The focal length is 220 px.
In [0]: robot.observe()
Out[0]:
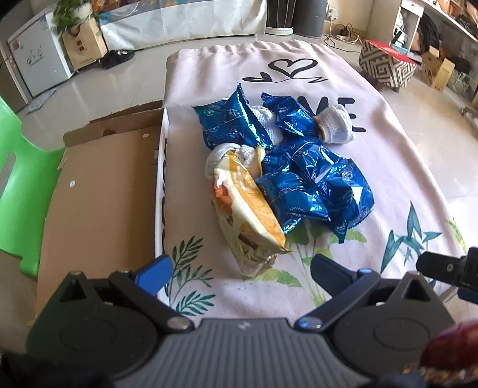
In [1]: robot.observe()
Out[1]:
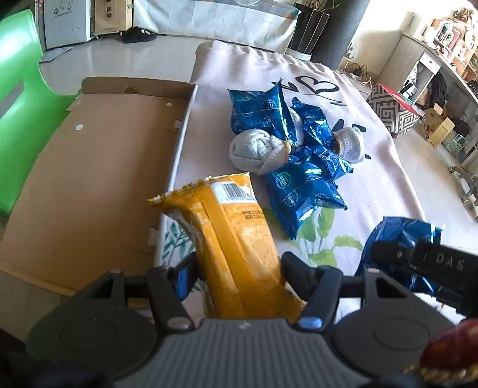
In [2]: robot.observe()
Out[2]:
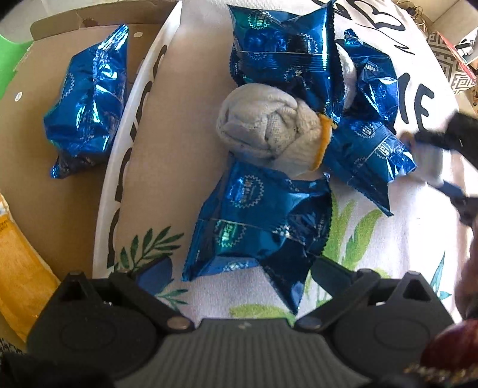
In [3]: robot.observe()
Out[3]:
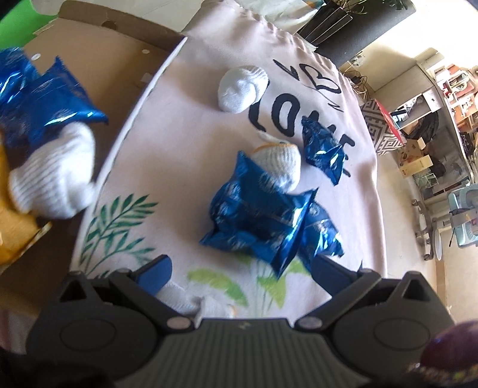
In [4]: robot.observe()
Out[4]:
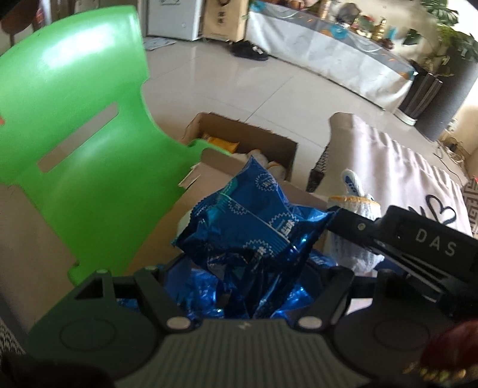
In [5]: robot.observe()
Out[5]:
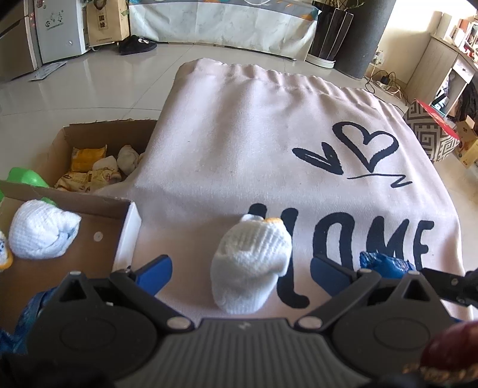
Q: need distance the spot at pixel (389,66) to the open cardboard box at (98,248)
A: 211.4cm
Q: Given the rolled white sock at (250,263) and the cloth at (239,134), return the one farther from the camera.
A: the cloth
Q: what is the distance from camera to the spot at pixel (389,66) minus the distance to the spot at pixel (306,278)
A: 108.9cm
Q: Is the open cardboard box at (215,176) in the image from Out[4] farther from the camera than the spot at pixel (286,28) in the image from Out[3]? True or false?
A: false
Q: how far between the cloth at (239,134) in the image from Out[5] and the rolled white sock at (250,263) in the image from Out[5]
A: 14.1cm
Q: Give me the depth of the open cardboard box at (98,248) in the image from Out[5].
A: 16.5cm
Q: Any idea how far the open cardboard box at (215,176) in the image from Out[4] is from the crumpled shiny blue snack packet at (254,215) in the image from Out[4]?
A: 20.5cm
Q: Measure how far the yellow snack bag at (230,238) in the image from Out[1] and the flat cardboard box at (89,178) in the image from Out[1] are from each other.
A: 21.3cm
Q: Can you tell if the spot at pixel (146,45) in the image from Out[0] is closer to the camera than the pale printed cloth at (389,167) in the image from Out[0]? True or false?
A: false
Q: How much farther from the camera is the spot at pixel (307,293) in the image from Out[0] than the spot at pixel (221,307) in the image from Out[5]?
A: 7.7cm
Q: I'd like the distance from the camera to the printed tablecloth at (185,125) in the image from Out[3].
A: 22.6cm
